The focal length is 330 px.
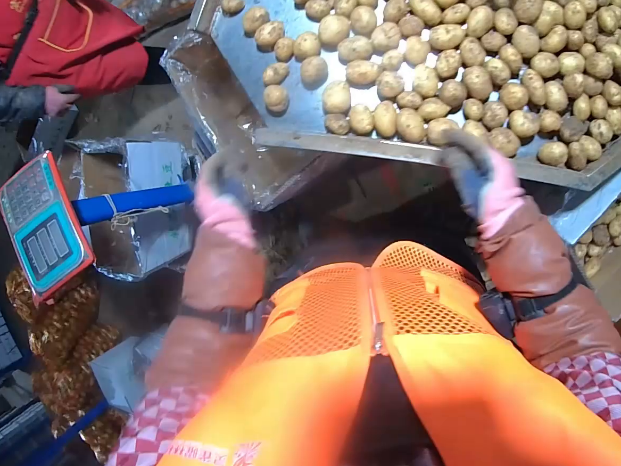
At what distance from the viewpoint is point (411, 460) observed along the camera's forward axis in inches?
5.37

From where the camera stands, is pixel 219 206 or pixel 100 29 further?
pixel 100 29

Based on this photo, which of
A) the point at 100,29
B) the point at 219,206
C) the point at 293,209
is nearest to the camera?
the point at 219,206

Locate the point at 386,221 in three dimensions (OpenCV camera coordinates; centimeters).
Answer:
(29.7, -4.2, 126.6)

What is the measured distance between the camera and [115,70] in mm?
857

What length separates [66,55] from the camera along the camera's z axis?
0.669 meters

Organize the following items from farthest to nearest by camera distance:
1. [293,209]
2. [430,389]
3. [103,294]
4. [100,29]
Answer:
1. [103,294]
2. [293,209]
3. [100,29]
4. [430,389]

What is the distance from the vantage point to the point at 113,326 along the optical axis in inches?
72.98

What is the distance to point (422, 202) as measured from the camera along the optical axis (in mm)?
1232

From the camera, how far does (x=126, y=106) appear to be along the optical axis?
4.657 feet

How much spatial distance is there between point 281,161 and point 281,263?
24.47 inches

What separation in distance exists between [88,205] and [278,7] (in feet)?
1.811

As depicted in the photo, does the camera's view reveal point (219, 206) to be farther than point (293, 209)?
No

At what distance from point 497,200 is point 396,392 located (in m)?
0.252

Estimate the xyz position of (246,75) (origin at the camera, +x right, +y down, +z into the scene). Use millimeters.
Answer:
(-121, -278, 532)

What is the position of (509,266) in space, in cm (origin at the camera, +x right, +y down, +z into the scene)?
(22.4, 4.4, 32.2)

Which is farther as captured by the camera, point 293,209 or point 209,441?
point 293,209

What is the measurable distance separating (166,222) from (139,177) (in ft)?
0.637

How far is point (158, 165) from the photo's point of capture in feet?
3.103

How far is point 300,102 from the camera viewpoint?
522mm

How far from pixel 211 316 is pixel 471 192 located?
357mm

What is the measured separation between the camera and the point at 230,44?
0.530m

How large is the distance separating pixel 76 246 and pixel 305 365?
1.546ft
